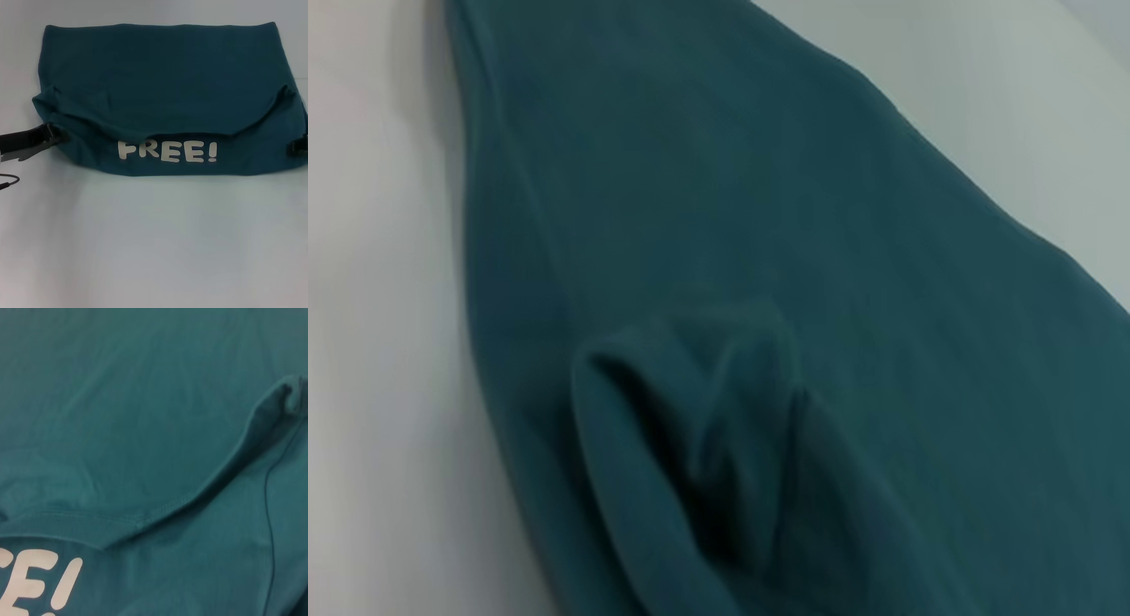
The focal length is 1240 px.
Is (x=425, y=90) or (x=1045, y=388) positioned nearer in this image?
(x=425, y=90)

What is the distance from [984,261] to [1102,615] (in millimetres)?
163

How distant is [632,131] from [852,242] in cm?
10.0

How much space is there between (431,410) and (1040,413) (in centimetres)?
27.6

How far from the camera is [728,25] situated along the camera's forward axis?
46.2cm

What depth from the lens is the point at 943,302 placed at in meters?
0.457

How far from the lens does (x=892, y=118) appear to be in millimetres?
526

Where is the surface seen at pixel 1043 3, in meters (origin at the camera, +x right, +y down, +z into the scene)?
(0.225, -0.211, 0.878)

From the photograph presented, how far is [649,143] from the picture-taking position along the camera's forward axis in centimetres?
37.1

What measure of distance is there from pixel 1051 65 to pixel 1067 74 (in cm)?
2.3

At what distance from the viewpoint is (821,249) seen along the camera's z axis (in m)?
0.412

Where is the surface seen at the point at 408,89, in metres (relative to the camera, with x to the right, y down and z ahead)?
(-0.075, -0.053, 0.308)

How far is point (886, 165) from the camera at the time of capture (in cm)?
49.3

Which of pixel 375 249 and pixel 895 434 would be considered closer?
pixel 375 249

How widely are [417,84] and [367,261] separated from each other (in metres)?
0.067

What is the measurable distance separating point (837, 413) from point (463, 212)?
0.409 feet

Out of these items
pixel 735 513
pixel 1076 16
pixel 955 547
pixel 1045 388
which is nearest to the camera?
pixel 735 513

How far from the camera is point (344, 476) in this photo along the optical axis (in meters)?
0.225

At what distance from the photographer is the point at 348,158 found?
278 millimetres

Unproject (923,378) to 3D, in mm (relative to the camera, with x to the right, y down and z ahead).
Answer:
(68, 23, 409)

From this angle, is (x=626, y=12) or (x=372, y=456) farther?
(x=626, y=12)

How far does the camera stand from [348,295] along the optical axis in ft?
0.829

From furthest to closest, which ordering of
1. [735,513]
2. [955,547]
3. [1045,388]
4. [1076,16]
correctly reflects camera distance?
[1076,16], [1045,388], [955,547], [735,513]
